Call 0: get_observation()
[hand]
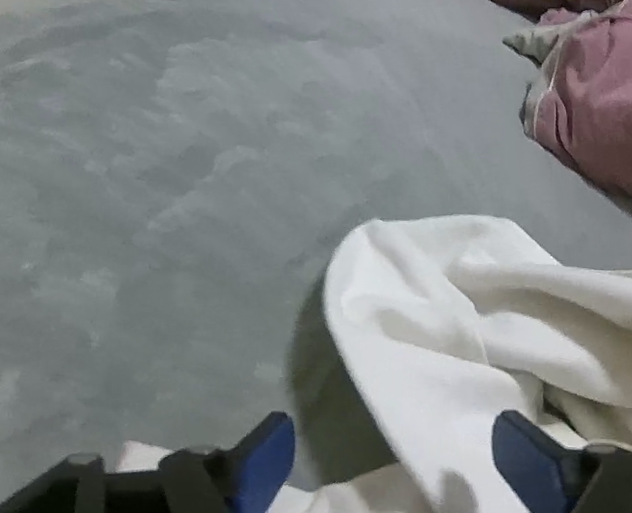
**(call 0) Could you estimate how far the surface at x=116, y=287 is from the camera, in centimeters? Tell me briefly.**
22.4 cm.

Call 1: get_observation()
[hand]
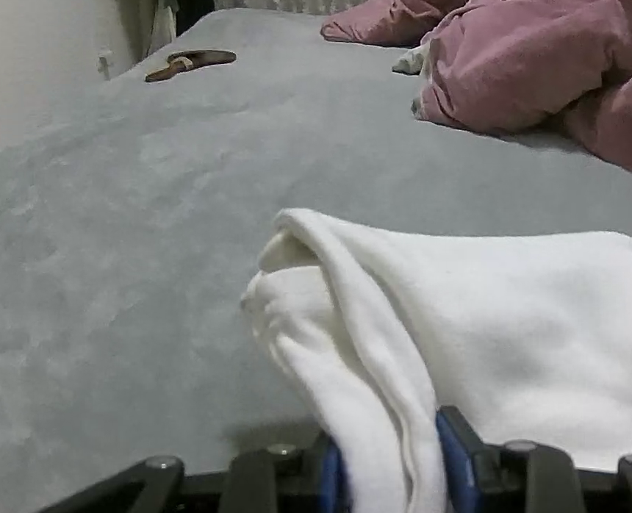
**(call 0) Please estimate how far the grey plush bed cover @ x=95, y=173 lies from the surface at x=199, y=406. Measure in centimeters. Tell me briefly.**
Roughly 14.2 cm.

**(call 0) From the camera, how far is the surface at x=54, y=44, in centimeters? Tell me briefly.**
34.3 cm from the camera.

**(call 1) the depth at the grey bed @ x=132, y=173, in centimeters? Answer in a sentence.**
It's roughly 46.1 cm from the lens.

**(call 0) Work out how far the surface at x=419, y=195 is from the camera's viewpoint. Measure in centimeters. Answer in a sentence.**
That's 33.4 cm.

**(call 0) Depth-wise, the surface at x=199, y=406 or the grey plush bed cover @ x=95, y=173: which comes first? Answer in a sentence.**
The nearer one is the surface at x=199, y=406.

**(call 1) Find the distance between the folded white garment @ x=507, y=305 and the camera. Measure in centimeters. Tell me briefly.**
16.2 cm.

